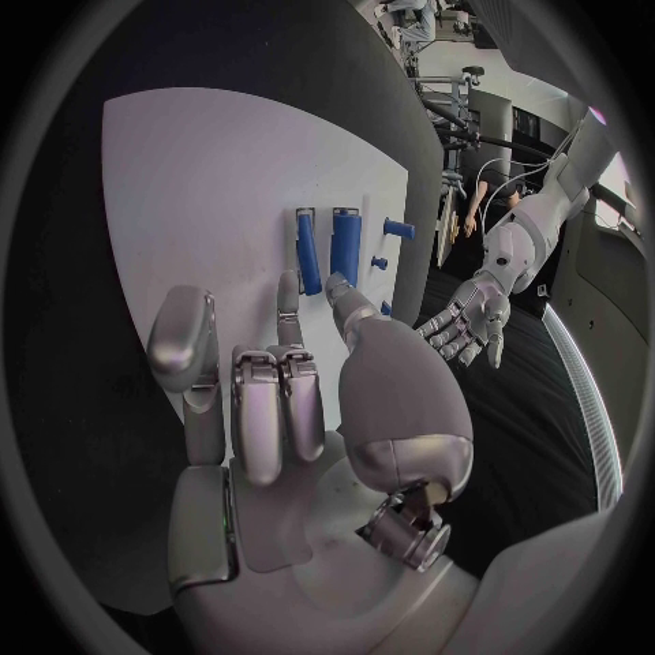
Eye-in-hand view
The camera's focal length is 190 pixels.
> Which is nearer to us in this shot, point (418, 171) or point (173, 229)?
Point (173, 229).
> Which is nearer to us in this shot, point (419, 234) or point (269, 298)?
Point (269, 298).
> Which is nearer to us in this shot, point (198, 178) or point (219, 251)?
Point (198, 178).
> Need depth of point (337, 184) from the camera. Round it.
0.16 m.
